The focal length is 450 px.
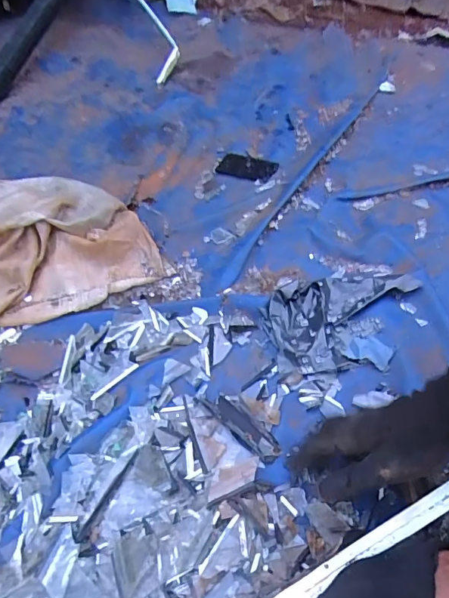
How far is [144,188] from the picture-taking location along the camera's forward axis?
0.798m

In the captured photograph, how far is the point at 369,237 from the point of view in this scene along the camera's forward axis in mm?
646

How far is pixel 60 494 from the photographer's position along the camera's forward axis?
46.7cm

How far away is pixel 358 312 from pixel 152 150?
50.8 cm

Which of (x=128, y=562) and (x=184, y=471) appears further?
(x=184, y=471)

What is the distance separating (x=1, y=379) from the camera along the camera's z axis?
0.572m

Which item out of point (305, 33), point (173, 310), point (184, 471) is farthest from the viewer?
point (305, 33)

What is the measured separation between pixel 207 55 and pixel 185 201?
1.632ft

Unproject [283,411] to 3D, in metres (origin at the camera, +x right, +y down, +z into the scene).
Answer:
(0.069, 0.132, 0.499)

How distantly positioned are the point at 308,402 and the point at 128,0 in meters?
1.170

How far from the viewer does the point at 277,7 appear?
47.98 inches

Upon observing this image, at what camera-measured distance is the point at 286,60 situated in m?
1.026

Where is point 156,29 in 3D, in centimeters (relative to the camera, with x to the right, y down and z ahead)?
(-15.4, -63.4, 119.5)

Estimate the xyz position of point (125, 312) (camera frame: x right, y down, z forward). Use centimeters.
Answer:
(-13.1, 2.4, 62.4)

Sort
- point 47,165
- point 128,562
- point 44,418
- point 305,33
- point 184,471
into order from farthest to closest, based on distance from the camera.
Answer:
point 305,33 → point 47,165 → point 44,418 → point 184,471 → point 128,562

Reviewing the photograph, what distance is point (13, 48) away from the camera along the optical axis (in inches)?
41.24

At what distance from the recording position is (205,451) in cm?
46.9

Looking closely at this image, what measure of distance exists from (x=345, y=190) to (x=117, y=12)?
0.845 meters

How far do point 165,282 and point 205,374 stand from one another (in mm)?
176

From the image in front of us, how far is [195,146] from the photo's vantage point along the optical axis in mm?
862

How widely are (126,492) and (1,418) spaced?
0.633ft

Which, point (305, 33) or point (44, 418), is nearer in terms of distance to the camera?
point (44, 418)

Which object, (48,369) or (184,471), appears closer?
(184,471)
